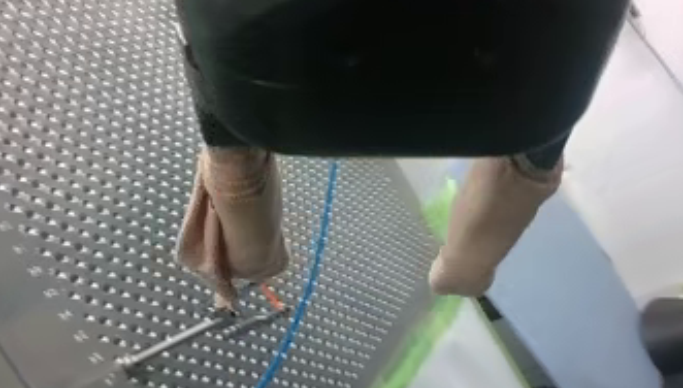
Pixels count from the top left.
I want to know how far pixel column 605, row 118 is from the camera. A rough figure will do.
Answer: 147 centimetres from the camera.
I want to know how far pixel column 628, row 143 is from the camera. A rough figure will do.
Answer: 147 centimetres from the camera.
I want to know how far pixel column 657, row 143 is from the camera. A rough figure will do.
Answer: 145 centimetres from the camera.
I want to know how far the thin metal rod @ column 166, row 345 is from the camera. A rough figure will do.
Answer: 47 centimetres from the camera.
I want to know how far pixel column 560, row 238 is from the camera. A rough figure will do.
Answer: 133 centimetres from the camera.
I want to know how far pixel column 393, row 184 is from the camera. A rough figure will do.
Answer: 100 centimetres from the camera.
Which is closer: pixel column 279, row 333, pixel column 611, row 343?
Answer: Should be pixel column 279, row 333.
